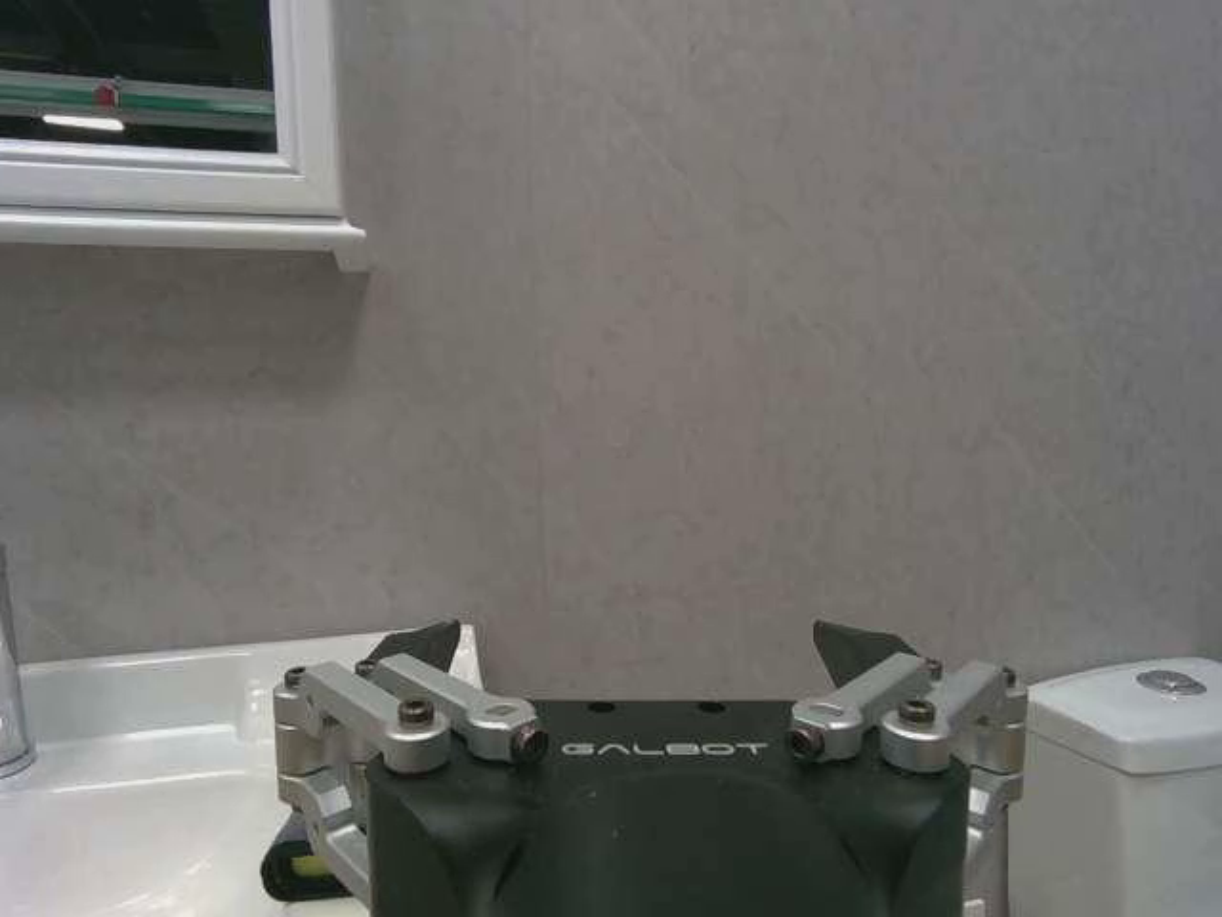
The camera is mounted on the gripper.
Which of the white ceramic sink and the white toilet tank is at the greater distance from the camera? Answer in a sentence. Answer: I'd go with the white toilet tank.
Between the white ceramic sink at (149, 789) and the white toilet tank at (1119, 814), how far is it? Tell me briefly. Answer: roughly 97.0 centimeters
